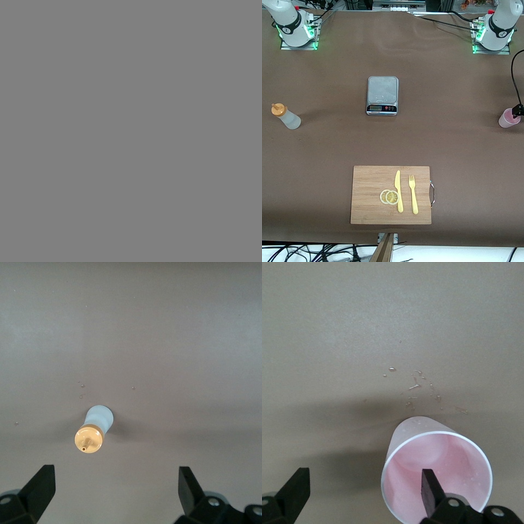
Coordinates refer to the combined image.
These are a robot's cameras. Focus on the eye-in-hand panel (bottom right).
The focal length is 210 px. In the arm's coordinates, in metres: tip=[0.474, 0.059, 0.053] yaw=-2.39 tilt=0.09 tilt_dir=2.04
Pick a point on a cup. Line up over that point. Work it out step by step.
Cup: at (460, 464)
Where the gripper would land: (371, 444)
Offset right in the picture ≈ 0.079 m
Offset up in the picture ≈ -0.002 m
Picture right, in the arm's axes = (cos(yaw), sin(yaw)) = (cos(-2.39), sin(-2.39)) = (-0.731, -0.683)
Picture up, in the arm's axes = (-sin(yaw), cos(yaw)) = (0.683, -0.731)
Move = offset right × picture right + offset up × picture up = 0.079 × (-0.731, -0.683) + (-0.002) × (0.683, -0.731) = (-0.059, -0.052) m
Goal = tip + move = (0.474, 0.059) + (-0.059, -0.052) = (0.415, 0.007) m
Distance to move = √((-0.059)² + (-0.052)²) = 0.079 m
Lined up before moving (within 0.02 m)? 0.079 ≥ 0.02, so no
